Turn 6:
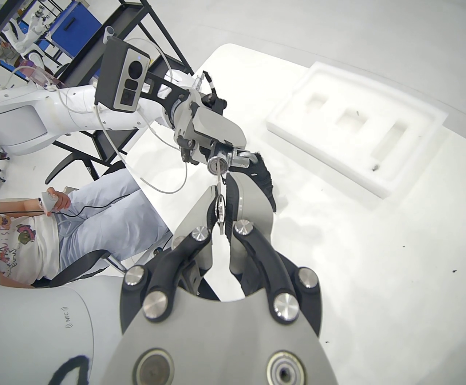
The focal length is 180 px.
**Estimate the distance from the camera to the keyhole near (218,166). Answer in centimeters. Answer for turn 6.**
16.0

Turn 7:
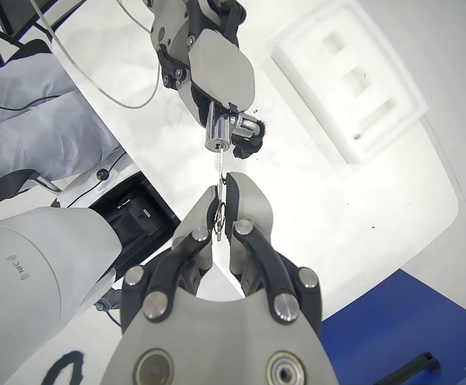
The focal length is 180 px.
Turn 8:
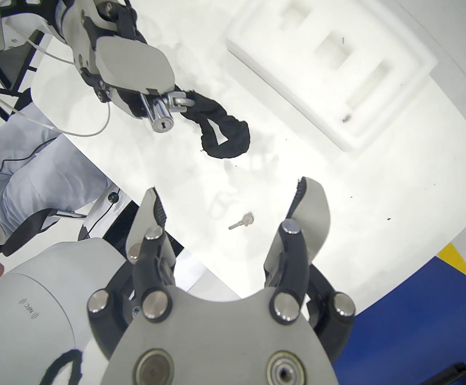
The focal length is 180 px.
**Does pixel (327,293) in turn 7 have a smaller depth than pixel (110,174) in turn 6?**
yes

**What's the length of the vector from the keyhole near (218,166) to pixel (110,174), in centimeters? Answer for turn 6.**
79.9

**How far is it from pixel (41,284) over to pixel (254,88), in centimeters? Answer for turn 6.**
104.0

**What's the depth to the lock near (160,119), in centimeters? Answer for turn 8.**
14.2

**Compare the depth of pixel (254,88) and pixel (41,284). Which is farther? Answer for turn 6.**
pixel (41,284)

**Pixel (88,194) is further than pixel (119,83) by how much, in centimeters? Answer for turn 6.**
56.5

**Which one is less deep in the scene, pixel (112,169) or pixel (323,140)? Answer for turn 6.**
pixel (323,140)

